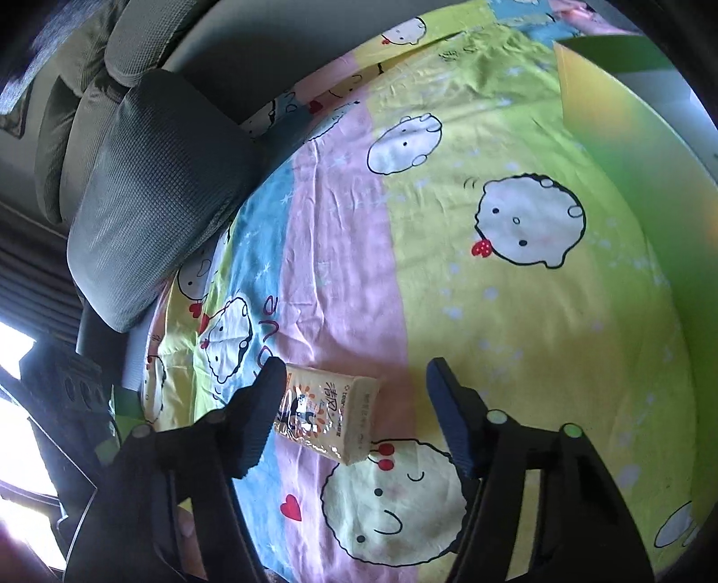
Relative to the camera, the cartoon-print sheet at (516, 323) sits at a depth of 121 mm.
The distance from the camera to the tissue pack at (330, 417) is 136 mm.
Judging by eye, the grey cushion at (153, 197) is 305 mm from the camera.
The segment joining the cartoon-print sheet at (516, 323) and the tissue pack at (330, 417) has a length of 108 mm.
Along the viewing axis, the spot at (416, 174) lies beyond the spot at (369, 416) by 54 mm.
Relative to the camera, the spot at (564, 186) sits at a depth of 121 mm.
